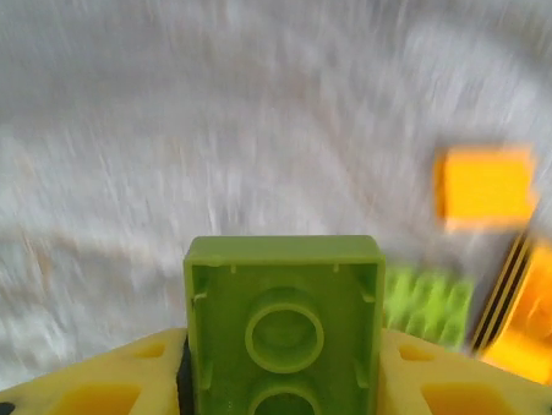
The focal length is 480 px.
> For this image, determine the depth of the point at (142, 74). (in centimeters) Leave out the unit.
21.8
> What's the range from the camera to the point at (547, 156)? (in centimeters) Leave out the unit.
23.0
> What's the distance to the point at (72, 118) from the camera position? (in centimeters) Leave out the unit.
21.6
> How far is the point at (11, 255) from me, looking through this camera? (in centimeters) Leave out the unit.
21.4
